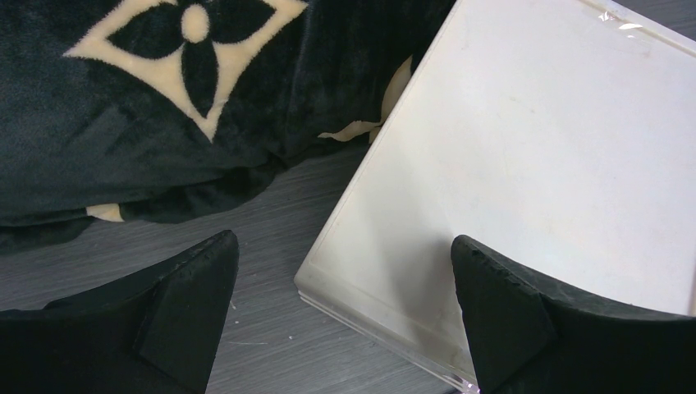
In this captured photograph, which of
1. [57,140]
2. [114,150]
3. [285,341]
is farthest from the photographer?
[285,341]

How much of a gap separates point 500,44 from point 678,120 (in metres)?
0.101

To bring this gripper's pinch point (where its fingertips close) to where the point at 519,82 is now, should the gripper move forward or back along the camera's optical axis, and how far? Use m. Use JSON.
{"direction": "forward", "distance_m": 0.032}

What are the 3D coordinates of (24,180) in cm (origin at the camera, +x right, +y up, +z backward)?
(-24.1, 1.4, -26.1)

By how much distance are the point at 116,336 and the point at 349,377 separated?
0.317m

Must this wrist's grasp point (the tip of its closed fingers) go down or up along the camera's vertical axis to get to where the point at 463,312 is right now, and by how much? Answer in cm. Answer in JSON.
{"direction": "down", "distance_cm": 2.4}

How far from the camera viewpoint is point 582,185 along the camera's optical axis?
0.167 m

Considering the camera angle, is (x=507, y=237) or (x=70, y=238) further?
(x=70, y=238)

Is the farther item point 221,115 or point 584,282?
point 221,115

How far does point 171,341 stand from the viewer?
9.3cm

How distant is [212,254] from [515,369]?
9.8 centimetres

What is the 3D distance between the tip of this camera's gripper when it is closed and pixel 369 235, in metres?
0.012

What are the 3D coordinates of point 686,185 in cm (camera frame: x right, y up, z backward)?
(16.7, 0.7, -17.3)

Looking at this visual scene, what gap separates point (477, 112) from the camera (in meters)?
0.174

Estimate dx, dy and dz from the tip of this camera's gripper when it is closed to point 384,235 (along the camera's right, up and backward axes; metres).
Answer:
(0.018, 0.002, -0.001)

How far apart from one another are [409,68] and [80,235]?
36.4 centimetres

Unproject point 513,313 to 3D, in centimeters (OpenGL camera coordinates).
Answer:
(4.4, -3.0, -9.3)

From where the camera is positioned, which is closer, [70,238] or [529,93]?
[529,93]

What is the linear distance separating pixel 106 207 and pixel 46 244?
7.4 centimetres

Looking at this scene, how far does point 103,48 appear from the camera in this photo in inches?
8.94

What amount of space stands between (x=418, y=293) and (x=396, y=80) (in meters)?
0.225

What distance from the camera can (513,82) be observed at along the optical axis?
181 mm

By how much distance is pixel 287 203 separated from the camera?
0.395 meters

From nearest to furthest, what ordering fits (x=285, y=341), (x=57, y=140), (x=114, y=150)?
(x=57, y=140)
(x=114, y=150)
(x=285, y=341)

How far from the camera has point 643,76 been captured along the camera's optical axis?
19.2cm

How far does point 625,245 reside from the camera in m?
0.159

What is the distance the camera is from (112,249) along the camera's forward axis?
35.8 cm
